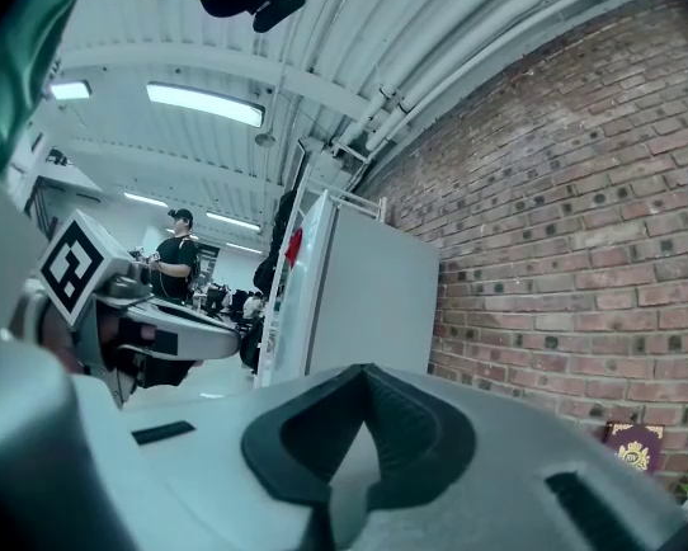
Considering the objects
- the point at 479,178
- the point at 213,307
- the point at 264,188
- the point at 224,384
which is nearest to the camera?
the point at 479,178

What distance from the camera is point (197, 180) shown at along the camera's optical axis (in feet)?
9.237

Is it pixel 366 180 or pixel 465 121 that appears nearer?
pixel 465 121

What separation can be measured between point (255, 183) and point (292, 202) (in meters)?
2.333

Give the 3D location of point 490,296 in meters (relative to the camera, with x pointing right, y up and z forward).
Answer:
(0.523, -0.079, 0.570)

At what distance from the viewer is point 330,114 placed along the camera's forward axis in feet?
5.021

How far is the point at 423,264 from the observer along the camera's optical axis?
0.716m

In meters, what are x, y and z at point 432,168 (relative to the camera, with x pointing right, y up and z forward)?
(0.532, 0.662, 0.999)

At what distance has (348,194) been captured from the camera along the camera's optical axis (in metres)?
1.235

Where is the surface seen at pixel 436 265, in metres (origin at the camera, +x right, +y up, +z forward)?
(0.387, 0.039, 0.747)

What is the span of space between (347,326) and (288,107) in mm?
2096

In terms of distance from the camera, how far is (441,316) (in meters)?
0.763

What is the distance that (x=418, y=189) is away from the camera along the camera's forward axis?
109.6 cm

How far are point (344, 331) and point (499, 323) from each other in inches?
20.62

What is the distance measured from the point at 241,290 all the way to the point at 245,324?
0.921m

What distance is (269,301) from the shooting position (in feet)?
3.185

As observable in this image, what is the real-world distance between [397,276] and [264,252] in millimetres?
4212

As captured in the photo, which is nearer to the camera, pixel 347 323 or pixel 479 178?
pixel 347 323

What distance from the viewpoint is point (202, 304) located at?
4.602 m

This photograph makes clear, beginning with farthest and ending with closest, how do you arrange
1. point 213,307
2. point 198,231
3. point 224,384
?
1. point 213,307
2. point 198,231
3. point 224,384

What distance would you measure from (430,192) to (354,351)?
0.952 m

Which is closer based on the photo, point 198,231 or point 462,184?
point 462,184

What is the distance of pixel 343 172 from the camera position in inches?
74.65
